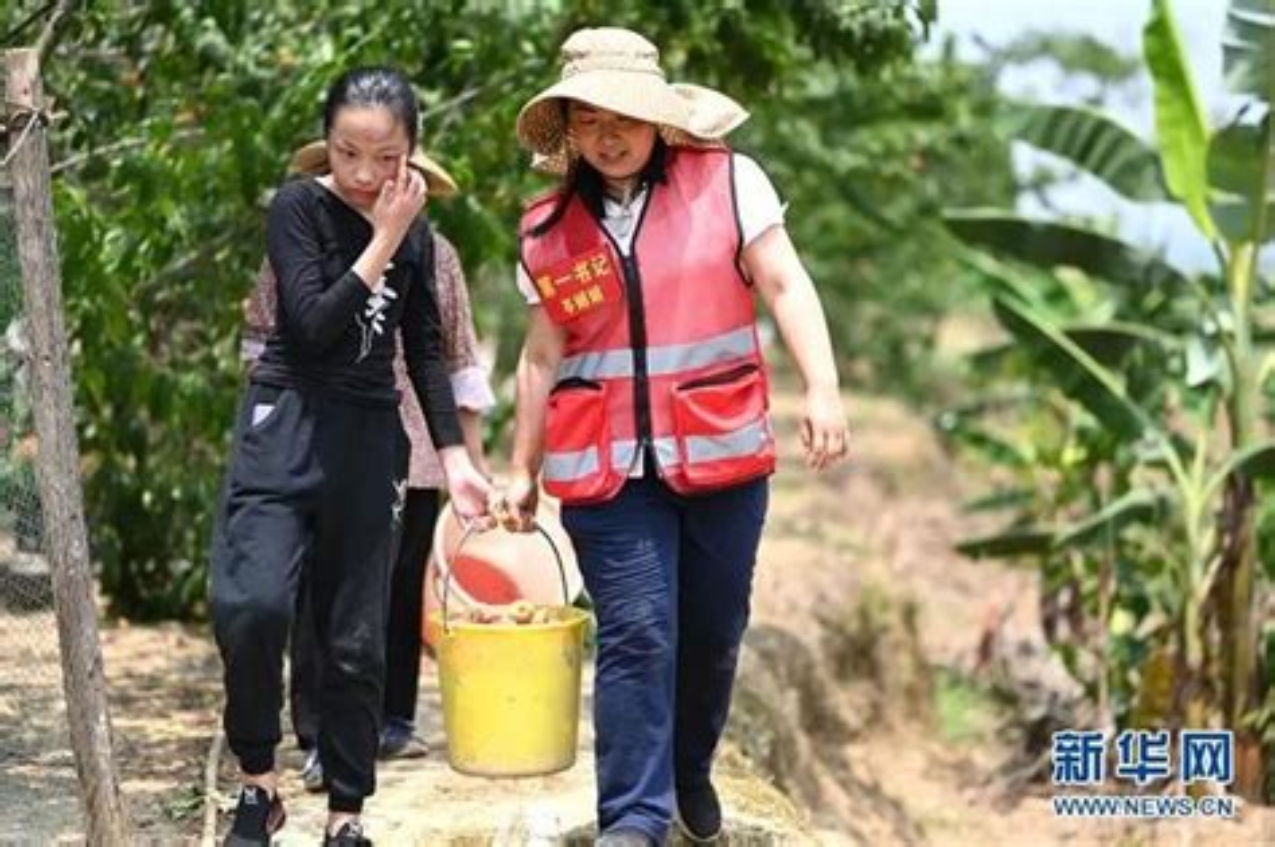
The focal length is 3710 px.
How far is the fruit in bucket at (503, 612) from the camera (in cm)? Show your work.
Opposite edges: (446, 612), (560, 612)
Physical size ≈ 27.2 cm
Size in the image = 560 - 446 = 114 px
Depth = focal length · physical size / size in the image = 3710 · 27.2 / 114 = 885.2 cm
